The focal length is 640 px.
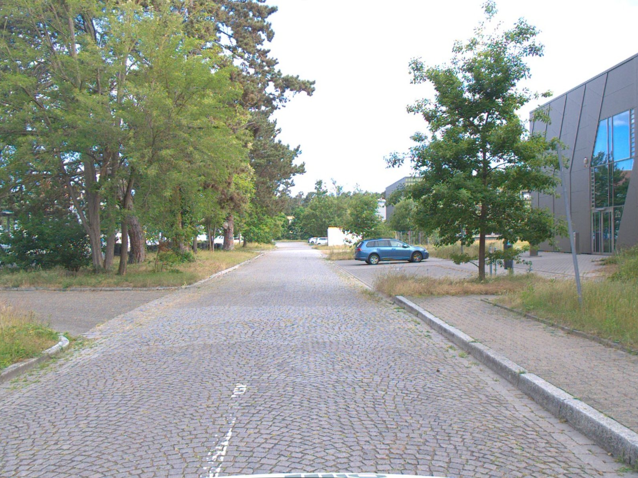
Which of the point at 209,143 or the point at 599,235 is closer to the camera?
the point at 209,143

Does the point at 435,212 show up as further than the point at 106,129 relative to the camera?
No

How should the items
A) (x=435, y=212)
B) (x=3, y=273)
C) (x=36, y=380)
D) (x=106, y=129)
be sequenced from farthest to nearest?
(x=3, y=273) > (x=106, y=129) > (x=435, y=212) > (x=36, y=380)

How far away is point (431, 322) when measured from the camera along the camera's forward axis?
478 inches

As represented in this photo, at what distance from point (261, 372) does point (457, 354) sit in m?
3.15

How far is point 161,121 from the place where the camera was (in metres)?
18.9

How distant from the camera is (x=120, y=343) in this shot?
9.92m

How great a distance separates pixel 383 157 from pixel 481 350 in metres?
10.6

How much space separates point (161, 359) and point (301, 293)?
9511 mm

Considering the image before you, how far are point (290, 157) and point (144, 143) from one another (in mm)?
37160

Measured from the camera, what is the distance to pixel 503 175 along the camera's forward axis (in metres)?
17.2

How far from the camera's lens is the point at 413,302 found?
14.7 m

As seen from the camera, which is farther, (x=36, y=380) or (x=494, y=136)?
(x=494, y=136)

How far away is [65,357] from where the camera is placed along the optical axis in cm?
920

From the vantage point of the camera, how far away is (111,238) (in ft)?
76.7

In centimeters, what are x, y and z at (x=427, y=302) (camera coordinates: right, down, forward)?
(241, 135, 1436)

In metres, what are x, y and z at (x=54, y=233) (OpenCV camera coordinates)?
(-9.30, -0.18, 22.42)

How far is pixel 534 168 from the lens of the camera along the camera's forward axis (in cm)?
1649

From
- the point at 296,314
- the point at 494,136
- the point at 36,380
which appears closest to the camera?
the point at 36,380

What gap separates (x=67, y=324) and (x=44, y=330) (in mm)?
1882

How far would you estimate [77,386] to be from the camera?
276 inches

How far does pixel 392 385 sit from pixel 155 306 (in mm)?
10206

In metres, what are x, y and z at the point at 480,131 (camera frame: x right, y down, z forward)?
(4.65, -2.97, 18.70)
